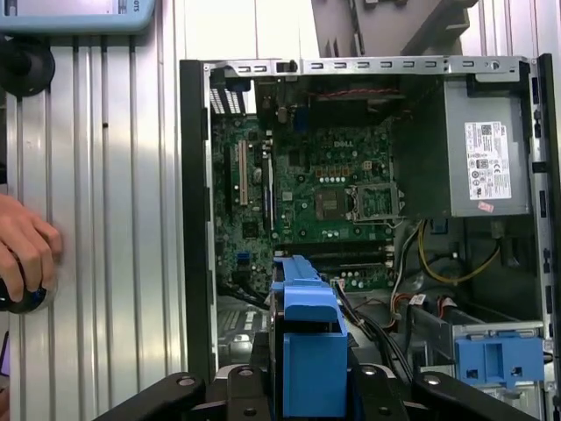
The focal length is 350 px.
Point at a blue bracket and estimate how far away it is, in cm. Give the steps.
Position in the image: (314, 355)
Edge pixels: (284, 339), (346, 334)
Span in pixels = sqrt((346 - 284)^2 + (339 - 334)^2) = 62 px
Actual span ≈ 2.2 cm
Distance from the camera = focal length * actual span / span in pixels = 350 * 2.2 / 62 = 12.4 cm
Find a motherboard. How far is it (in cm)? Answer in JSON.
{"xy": [312, 193], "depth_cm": 47.8}
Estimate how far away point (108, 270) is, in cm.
48.2
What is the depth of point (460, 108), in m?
0.34
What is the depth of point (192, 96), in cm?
32.0
